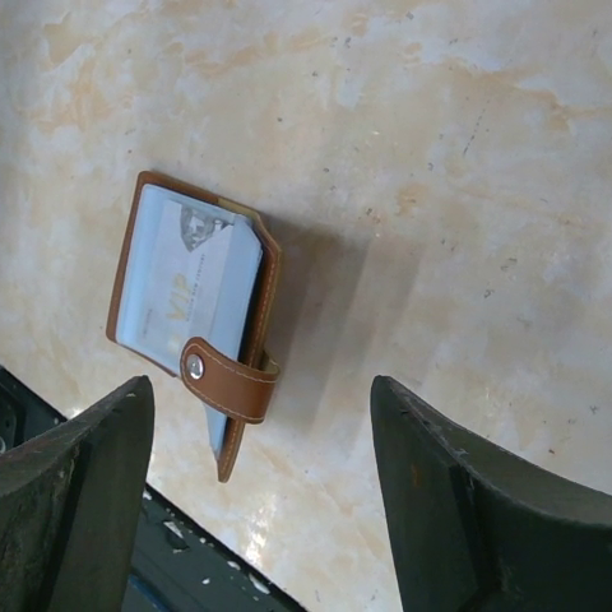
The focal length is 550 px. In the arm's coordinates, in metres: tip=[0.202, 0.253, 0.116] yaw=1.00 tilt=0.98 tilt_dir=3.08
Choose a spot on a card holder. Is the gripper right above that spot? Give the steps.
Card holder: at (230, 381)
Going straight down, the gripper lands at: (411, 348)
Offset right in the picture ≈ -0.040 m
Offset up in the picture ≈ -0.009 m
Picture right, in the arm's axes = (cos(yaw), sin(yaw)) = (cos(1.00), sin(1.00)) = (0.540, 0.841)
Picture up, in the arm's axes = (-sin(yaw), cos(yaw)) = (-0.841, 0.540)
Move = offset right · picture right + offset up · picture up = -0.040 · (0.540, 0.841) + (-0.009) · (-0.841, 0.540) = (-0.014, -0.038) m
Goal = tip + move = (0.202, 0.253) + (-0.014, -0.038) = (0.188, 0.215) m
Length of the move = √((-0.014)² + (-0.038)²) = 0.040 m
Lined up (within 0.02 m)? 0.040 ≥ 0.02, so no
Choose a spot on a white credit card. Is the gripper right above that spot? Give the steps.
White credit card: at (195, 247)
Going straight down, the gripper lands at: (411, 348)
Offset right in the picture ≈ -0.113 m
Offset up in the picture ≈ 0.045 m
Picture right, in the arm's axes = (cos(yaw), sin(yaw)) = (cos(1.00), sin(1.00)) = (0.540, 0.841)
Picture up, in the arm's axes = (-sin(yaw), cos(yaw)) = (-0.841, 0.540)
Move = offset right · picture right + offset up · picture up = -0.113 · (0.540, 0.841) + 0.045 · (-0.841, 0.540) = (-0.099, -0.071) m
Goal = tip + move = (0.202, 0.253) + (-0.099, -0.071) = (0.103, 0.182) m
Length of the move = √((-0.099)² + (-0.071)²) = 0.122 m
Lined up (within 0.02 m)? 0.122 ≥ 0.02, so no
